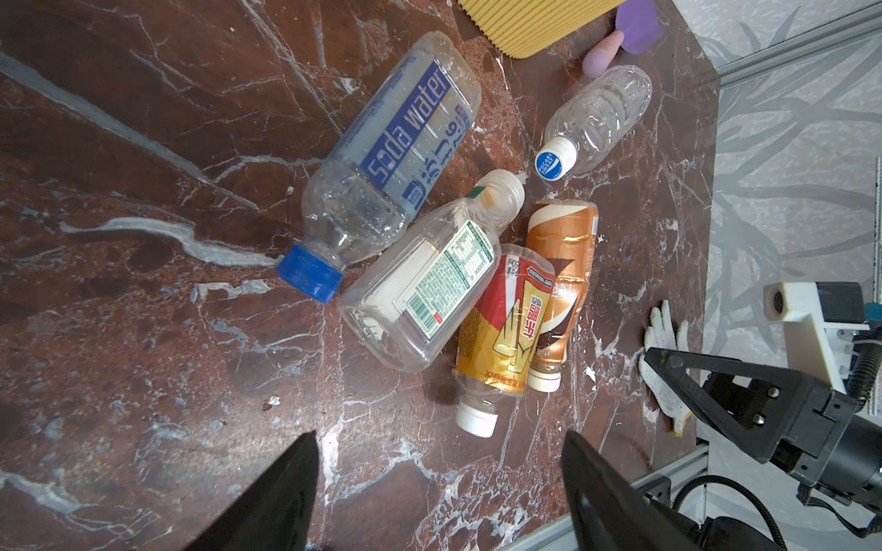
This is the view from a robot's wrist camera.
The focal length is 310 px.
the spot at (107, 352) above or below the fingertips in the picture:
above
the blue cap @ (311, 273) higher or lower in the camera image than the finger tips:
higher
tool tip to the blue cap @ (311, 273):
4.2 inches
